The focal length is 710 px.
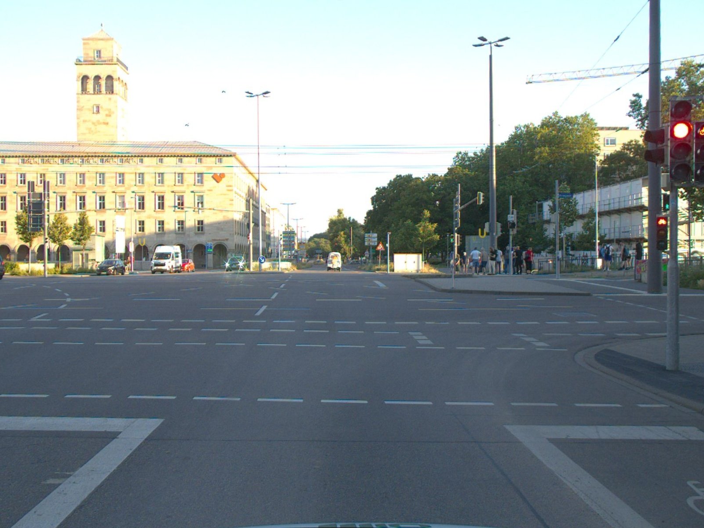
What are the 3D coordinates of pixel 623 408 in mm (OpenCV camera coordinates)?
(2896, 1473, 7656)

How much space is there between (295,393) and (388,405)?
3.92 ft

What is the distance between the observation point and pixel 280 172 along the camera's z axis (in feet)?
126

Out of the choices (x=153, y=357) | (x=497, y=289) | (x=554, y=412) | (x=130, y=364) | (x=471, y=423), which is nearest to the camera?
(x=471, y=423)

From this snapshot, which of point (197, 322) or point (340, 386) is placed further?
point (197, 322)

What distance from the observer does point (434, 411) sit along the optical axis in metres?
7.37

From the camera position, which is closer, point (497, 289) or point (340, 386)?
point (340, 386)

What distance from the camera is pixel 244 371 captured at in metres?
9.54

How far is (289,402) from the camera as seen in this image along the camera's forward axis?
7.61 metres

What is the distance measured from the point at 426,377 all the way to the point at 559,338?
544cm

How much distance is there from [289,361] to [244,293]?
15970 mm

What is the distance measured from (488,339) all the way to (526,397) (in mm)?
5258

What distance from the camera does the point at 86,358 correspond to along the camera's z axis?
34.5 ft

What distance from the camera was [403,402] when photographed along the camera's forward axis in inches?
306

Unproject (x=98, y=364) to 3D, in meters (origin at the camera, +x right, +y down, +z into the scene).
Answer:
(-3.59, 1.35, 9.99)

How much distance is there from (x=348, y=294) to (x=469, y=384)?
16387 millimetres

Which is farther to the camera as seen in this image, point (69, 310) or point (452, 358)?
point (69, 310)

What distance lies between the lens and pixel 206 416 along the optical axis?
6.96 m

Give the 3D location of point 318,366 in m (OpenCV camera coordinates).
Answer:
(-0.48, 1.39, 10.15)

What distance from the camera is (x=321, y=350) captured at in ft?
38.1

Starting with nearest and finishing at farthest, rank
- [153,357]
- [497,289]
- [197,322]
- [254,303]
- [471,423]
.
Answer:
[471,423] < [153,357] < [197,322] < [254,303] < [497,289]

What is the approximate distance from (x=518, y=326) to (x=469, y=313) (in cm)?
267

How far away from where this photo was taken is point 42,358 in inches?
410
